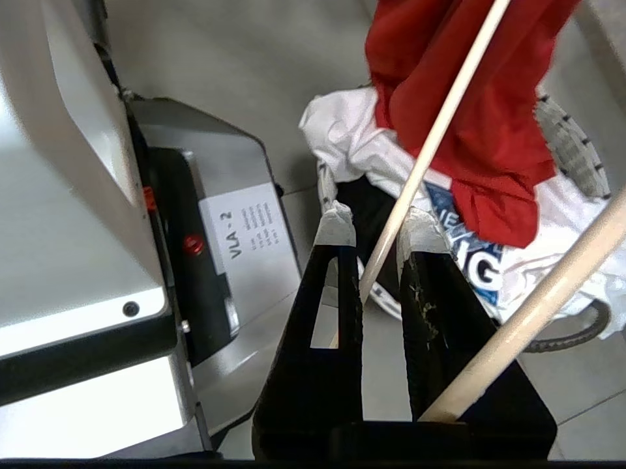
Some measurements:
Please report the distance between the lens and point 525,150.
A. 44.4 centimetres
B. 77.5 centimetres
A. 44.4 centimetres
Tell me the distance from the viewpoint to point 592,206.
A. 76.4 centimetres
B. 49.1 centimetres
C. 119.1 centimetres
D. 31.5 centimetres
B. 49.1 centimetres
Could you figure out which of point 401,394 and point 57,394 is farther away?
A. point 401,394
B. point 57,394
A. point 401,394
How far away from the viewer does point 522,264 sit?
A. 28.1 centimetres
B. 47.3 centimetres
B. 47.3 centimetres
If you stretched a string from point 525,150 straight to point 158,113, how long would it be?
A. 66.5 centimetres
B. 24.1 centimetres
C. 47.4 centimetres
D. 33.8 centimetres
C. 47.4 centimetres
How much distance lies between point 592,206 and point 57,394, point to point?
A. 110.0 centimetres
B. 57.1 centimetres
B. 57.1 centimetres
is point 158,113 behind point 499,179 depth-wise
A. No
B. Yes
B. Yes
